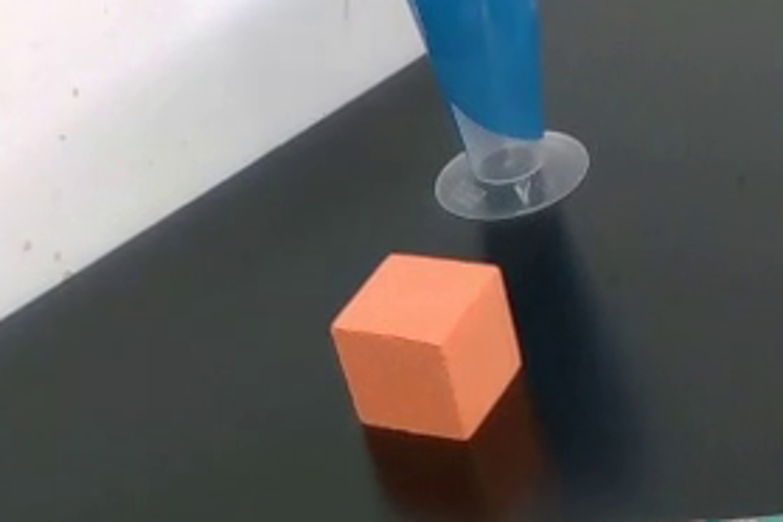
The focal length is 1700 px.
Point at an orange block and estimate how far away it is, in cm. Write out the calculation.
Location: (427, 340)
Edge pixels: (415, 431), (437, 258)
Size in pixels = √((437 - 415)² + (431 - 258)²) = 174 px
Actual size ≈ 5.0 cm
Depth = focal length × actual size / size in pixels = 1700 × 5.0 / 174 = 48.9 cm
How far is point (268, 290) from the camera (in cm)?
59.5
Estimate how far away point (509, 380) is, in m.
0.510
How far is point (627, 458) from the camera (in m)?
0.469
